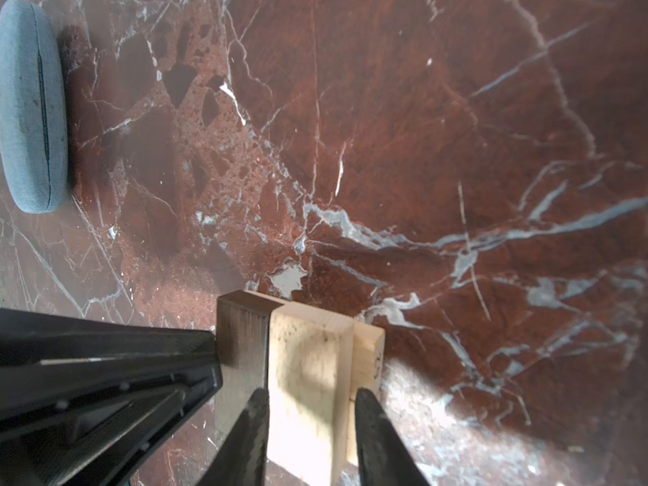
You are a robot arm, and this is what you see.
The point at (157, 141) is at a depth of 17.4 cm.
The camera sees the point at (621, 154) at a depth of 7.9 cm.
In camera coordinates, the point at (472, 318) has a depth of 9.8 cm.
